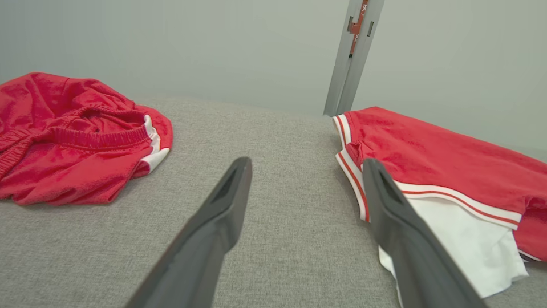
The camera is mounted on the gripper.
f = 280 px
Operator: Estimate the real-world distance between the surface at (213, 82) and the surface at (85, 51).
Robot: 31.0 cm
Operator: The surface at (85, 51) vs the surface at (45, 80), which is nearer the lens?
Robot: The surface at (45, 80) sits closer.
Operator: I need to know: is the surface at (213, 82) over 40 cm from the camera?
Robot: Yep.
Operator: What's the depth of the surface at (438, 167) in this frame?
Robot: Approximately 27.6 cm.
